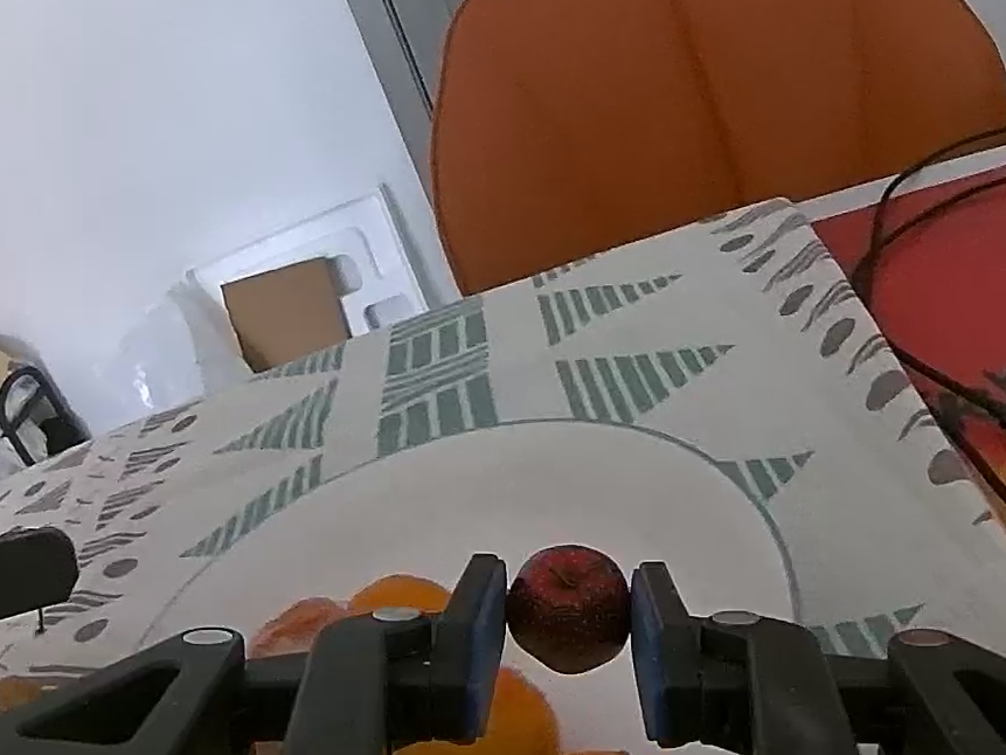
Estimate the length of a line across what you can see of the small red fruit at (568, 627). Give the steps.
True size: about 1.9 cm
Edge pixels: (568, 545), (568, 673)
Size in the image = 673 - 545 = 128 px
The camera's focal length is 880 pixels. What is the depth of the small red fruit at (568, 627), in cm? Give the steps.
Depth = focal length * true size / size in the image = 880 * 1.9 / 128 = 13.1 cm
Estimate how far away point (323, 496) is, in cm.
29.4
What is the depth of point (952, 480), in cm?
22.9
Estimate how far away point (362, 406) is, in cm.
41.9
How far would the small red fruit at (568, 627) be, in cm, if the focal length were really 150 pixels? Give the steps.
Depth = focal length * true size / size in the image = 150 * 1.9 / 128 = 2.2 cm
